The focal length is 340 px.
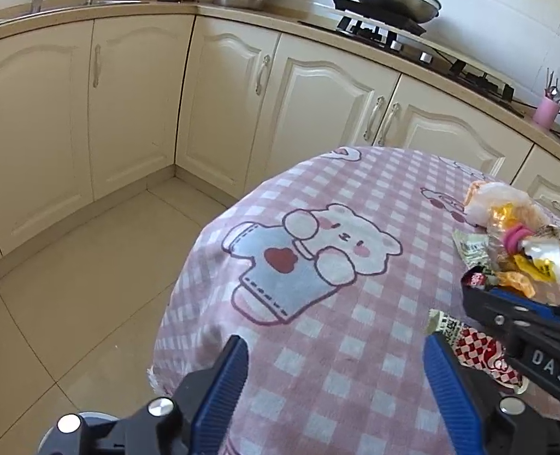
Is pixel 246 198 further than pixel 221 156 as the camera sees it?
No

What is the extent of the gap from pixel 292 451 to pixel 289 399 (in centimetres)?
2.4

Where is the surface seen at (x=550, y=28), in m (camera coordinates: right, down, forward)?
(1.010, -0.840, 0.833)

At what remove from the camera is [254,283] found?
18.0 centimetres

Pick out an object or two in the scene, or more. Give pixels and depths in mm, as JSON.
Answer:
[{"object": "stove", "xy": [387, 25], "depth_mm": 910}, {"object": "tablecloth", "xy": [332, 216], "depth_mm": 249}]

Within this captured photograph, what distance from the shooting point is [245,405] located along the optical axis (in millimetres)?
128

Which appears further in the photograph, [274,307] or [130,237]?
[130,237]

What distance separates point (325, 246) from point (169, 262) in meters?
1.00

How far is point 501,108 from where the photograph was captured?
26.97 inches

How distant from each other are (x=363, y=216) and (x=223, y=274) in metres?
0.12

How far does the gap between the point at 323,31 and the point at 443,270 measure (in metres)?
0.88

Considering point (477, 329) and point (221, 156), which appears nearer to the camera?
point (477, 329)

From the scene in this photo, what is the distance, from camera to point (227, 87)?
114.2 centimetres

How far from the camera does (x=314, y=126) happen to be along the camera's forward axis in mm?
1024

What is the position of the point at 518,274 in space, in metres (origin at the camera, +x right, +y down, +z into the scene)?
(0.187, 0.035, 0.215)

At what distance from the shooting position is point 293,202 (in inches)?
9.87

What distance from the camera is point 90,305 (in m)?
0.91

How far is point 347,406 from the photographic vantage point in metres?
0.13
